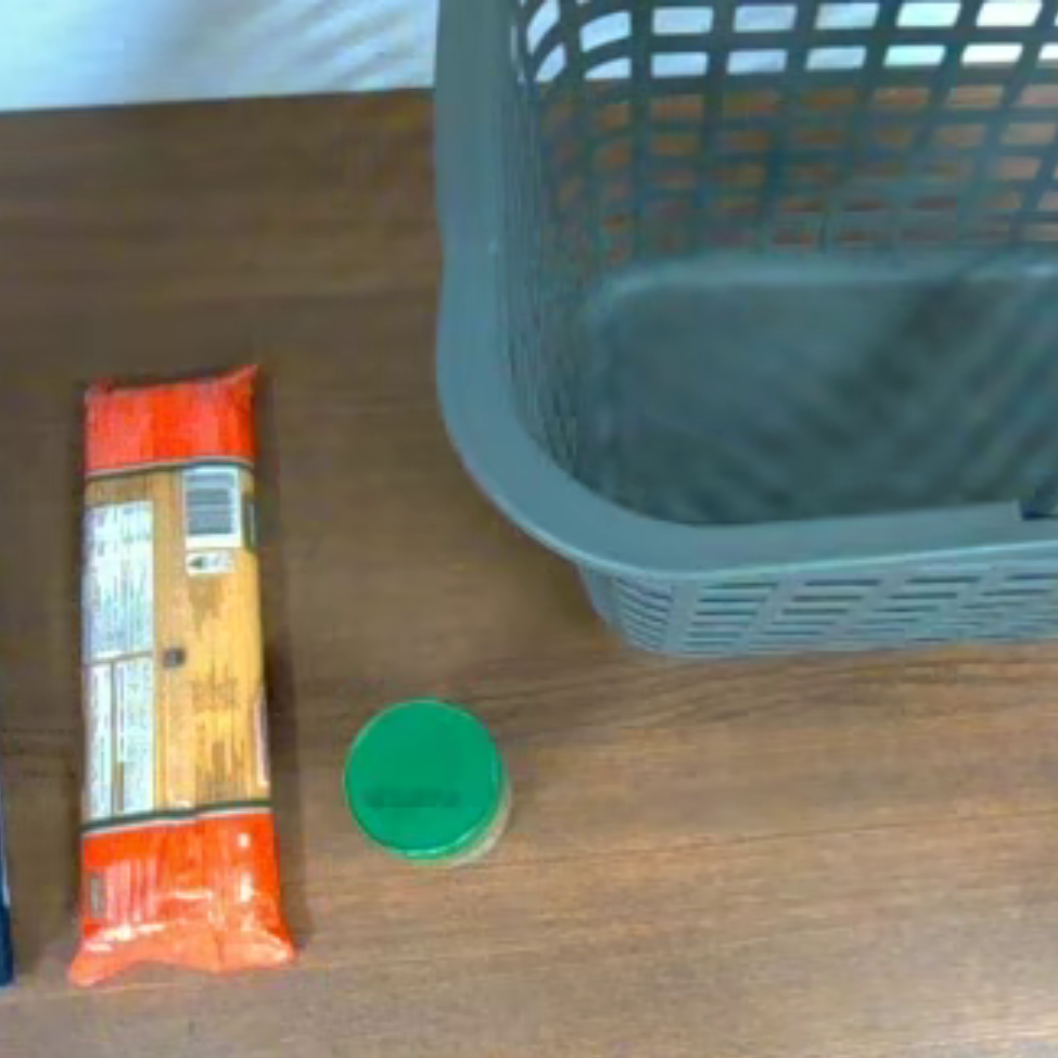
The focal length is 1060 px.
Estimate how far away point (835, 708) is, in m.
0.550
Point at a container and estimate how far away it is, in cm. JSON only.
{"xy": [431, 799], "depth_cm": 44.4}
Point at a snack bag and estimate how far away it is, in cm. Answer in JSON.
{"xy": [177, 831], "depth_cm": 48.6}
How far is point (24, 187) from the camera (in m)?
0.629
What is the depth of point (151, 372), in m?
0.593
